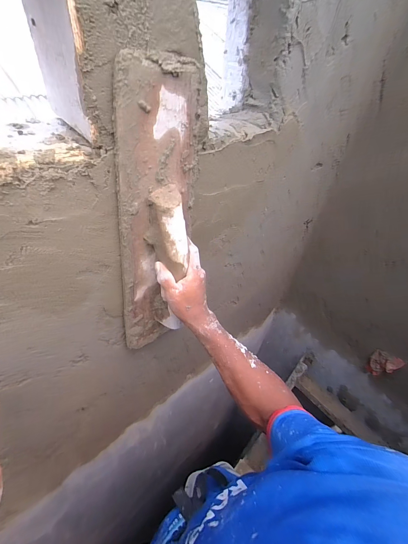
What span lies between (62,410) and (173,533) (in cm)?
29.8

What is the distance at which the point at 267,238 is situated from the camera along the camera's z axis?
720 mm

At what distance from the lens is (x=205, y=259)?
1.887 feet

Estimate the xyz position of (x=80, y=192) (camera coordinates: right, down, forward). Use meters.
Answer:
(-0.145, -0.093, 0.309)

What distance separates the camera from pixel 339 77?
534 mm

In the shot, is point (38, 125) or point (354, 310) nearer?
point (38, 125)

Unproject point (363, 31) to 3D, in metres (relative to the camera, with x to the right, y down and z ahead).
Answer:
(0.303, -0.459, 0.502)

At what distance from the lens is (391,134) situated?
651 millimetres

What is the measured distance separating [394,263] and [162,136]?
738mm

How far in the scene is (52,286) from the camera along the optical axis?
34.9 centimetres

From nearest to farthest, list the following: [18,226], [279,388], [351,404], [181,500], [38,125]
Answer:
[18,226] → [38,125] → [279,388] → [181,500] → [351,404]

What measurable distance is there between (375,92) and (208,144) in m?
0.500

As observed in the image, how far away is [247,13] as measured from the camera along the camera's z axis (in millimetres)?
442

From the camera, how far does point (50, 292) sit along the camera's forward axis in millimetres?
353

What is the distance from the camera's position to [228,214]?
533 millimetres

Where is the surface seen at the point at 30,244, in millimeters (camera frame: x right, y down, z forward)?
(-197, -32, 299)

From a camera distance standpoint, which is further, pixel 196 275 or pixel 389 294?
pixel 389 294

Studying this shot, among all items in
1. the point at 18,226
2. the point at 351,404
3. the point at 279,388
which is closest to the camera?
the point at 18,226

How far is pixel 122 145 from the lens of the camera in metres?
0.300

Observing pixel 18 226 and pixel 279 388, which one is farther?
pixel 279 388

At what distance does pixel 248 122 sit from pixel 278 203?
0.217 m

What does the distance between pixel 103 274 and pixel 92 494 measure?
100.8 centimetres

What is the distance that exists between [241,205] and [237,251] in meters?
0.134
